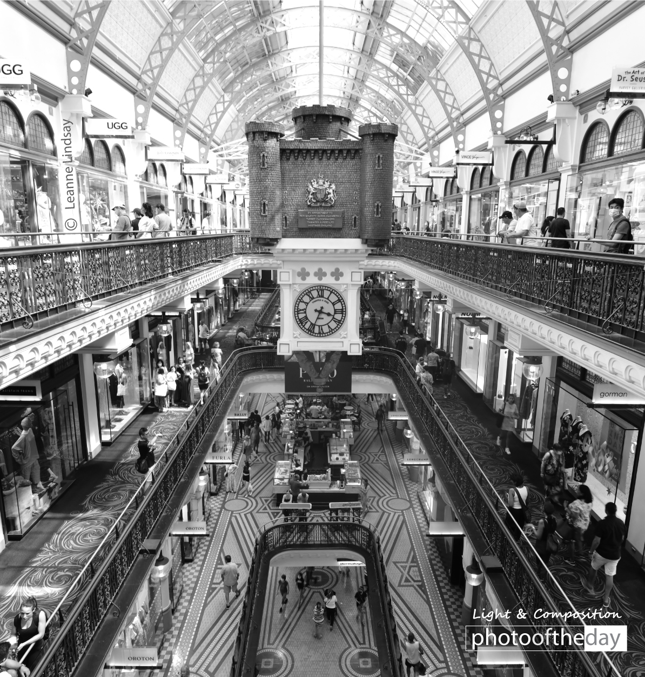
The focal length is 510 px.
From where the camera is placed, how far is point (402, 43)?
28.0 m

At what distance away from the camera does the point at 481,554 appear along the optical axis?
892 centimetres

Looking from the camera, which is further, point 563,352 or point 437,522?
point 437,522

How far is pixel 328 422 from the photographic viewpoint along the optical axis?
23.3 m

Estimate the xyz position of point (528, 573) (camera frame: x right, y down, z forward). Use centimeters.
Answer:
(294, 335, 725)

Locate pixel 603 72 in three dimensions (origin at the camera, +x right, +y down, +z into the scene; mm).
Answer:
(6760, -6415, 12227)

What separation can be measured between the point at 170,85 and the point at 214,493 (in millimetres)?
17926

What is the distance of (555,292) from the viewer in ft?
27.1

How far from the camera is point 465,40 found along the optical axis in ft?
70.0

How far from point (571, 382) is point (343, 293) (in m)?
6.03

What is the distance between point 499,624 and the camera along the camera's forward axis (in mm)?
10266

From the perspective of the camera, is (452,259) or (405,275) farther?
(405,275)

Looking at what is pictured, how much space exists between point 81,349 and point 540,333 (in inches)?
316

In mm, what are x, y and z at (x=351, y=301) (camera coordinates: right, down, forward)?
(801, -1014, 13805)

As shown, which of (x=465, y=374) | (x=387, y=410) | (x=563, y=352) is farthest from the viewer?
(x=387, y=410)

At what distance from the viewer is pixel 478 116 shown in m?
23.1

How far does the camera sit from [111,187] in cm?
1691

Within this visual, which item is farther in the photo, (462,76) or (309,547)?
(462,76)

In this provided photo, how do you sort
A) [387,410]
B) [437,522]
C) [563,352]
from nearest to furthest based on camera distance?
[563,352]
[437,522]
[387,410]

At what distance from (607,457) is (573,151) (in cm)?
813

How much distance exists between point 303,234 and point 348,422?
13.0 meters

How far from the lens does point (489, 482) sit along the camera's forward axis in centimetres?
928

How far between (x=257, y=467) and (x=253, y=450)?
4.30 feet
